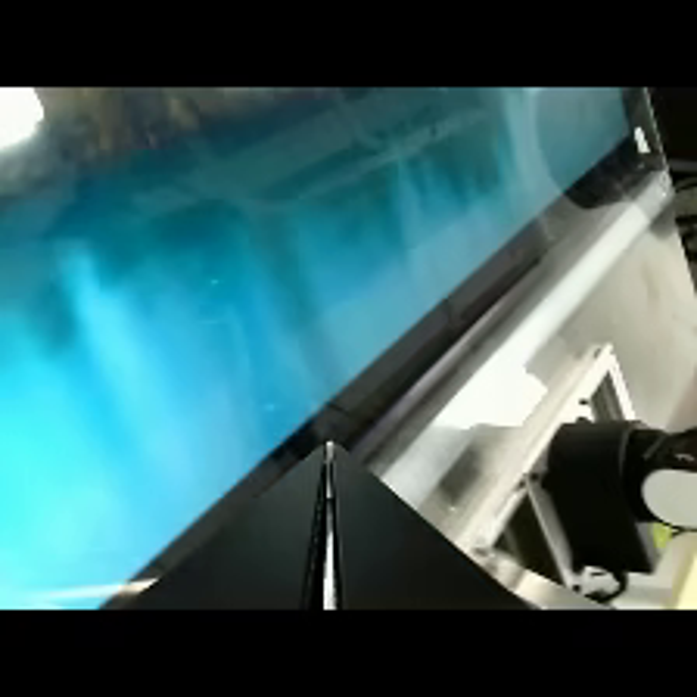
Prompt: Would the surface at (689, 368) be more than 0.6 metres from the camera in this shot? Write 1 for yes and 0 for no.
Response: 1

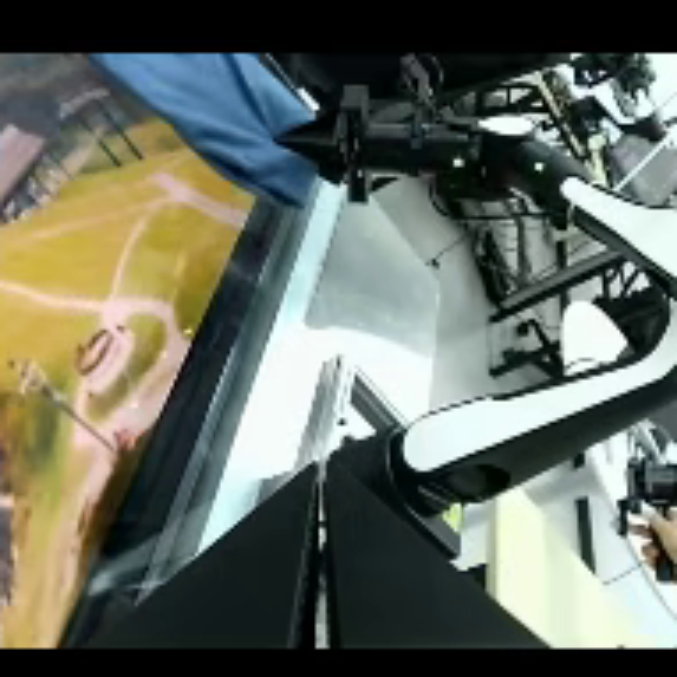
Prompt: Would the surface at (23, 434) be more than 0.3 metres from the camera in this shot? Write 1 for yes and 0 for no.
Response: 1

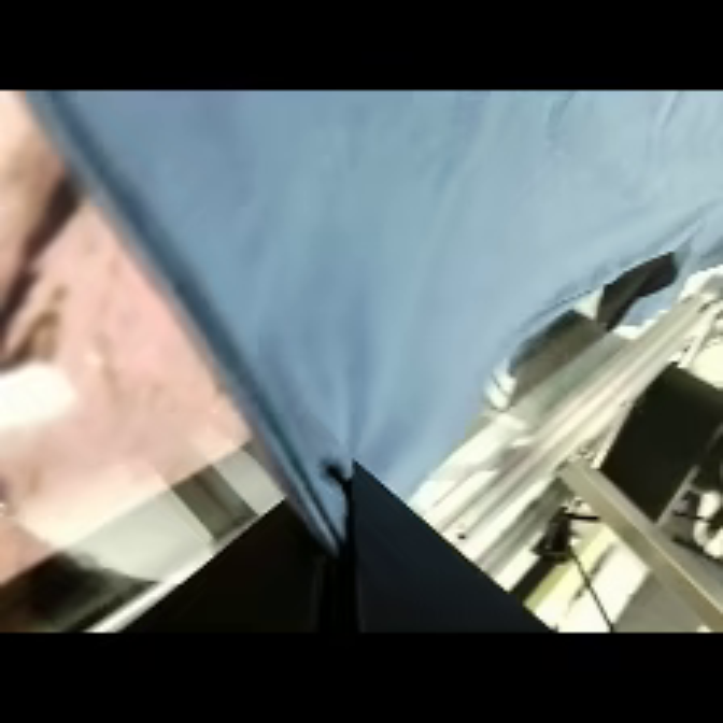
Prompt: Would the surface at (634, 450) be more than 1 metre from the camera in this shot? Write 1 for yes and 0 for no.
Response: 0

